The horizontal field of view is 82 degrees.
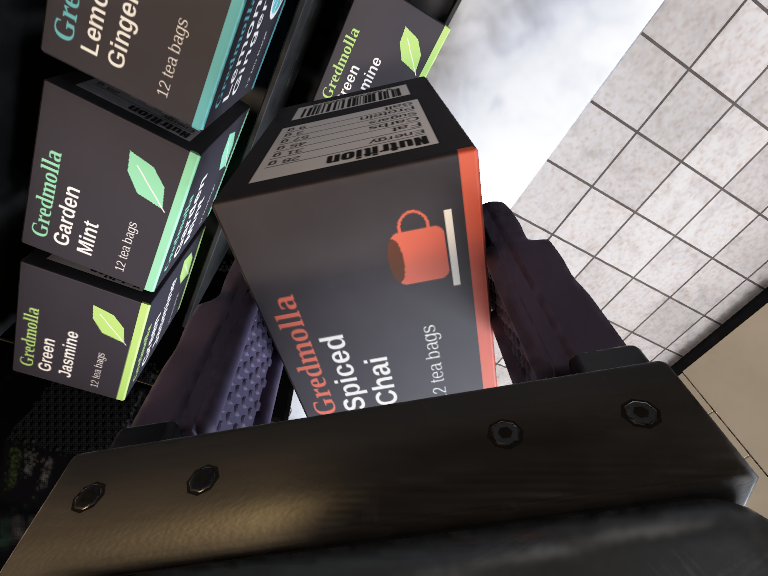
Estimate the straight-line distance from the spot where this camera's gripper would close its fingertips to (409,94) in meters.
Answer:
0.063

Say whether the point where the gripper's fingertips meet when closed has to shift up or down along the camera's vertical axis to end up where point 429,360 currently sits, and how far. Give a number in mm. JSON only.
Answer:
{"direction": "down", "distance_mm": 32}

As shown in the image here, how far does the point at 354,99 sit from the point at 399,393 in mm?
115

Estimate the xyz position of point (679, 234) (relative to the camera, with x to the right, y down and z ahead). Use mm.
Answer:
(1058, -191, 1578)

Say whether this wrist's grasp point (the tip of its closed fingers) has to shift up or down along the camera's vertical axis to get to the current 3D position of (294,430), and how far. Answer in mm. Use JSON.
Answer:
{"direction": "down", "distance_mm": 31}

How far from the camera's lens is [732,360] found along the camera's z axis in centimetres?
166.3

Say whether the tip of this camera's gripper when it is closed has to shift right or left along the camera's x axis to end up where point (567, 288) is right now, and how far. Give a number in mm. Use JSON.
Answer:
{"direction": "right", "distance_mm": 43}

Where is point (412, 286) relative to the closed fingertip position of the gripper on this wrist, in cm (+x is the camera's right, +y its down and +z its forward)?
(1.1, 0.9, -3.3)

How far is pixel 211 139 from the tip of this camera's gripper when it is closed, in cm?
12.5

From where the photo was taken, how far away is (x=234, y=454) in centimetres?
6.6

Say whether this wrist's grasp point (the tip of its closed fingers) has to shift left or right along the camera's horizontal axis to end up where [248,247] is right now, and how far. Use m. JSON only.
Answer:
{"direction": "left", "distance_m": 0.032}

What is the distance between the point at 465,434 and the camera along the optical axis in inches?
2.39

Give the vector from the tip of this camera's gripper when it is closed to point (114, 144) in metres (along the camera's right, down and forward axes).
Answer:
(-0.118, -0.055, 0.045)

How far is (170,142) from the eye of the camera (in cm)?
19.8

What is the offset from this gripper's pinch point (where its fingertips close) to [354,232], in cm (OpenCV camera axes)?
(-0.5, -0.5, -4.2)

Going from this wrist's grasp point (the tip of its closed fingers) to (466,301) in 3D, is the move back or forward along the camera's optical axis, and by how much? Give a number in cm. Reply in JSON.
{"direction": "back", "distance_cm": 2.9}

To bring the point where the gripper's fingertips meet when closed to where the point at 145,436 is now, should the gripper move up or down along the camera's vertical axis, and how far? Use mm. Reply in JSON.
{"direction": "down", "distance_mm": 38}

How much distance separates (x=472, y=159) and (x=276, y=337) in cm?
7.3

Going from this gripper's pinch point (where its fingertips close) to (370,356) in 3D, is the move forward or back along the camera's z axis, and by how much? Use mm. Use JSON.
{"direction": "back", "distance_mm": 19}

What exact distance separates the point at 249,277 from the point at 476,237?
0.060m
